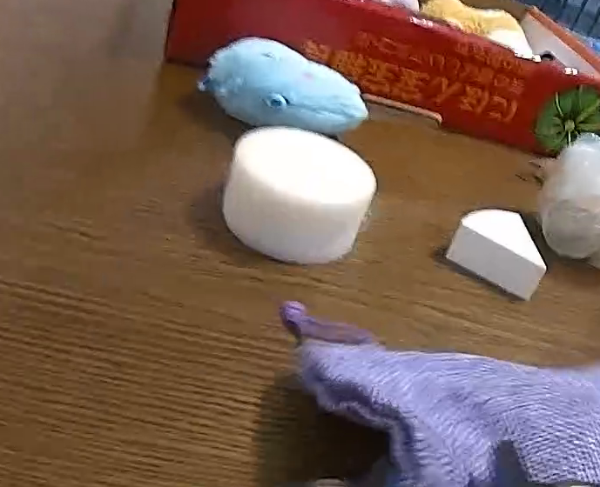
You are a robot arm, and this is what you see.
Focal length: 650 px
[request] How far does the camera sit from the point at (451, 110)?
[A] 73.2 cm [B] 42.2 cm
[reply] B
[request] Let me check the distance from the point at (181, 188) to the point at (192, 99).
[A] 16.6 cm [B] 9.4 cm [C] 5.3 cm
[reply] B
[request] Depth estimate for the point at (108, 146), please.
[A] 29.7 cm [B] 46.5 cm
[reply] A
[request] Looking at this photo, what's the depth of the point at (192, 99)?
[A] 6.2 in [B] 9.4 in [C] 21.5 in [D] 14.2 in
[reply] D
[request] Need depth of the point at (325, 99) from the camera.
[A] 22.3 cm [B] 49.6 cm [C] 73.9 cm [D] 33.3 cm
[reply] D
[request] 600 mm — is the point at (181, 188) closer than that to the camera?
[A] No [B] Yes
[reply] B
